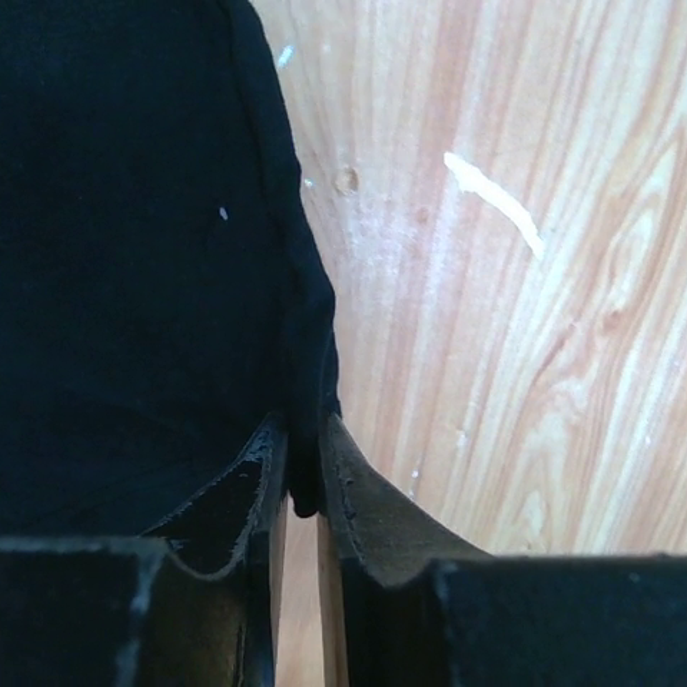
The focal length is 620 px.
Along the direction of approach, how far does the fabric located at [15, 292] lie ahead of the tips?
1.4 cm
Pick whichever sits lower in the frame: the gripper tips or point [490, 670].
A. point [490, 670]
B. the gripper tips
A. point [490, 670]
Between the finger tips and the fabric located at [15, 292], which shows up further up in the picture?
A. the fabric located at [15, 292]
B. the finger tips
A. the fabric located at [15, 292]
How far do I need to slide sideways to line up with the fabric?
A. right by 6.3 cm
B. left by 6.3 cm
B. left by 6.3 cm
